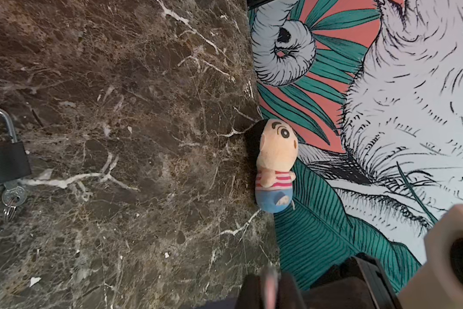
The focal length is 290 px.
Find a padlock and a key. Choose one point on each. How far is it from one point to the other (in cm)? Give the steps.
Padlock: pixel (2, 162), depth ≈ 23.4 cm
Key: pixel (13, 197), depth ≈ 24.2 cm
Gap across the image ≈ 2.8 cm
Depth gap = 24.2 - 23.4 = 0.8 cm
Distance = √(gap across the image² + depth gap²) = √(2.8² + 0.8²) = 2.9 cm
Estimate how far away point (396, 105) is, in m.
0.625
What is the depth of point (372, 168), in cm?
63.9
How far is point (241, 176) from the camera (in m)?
0.565
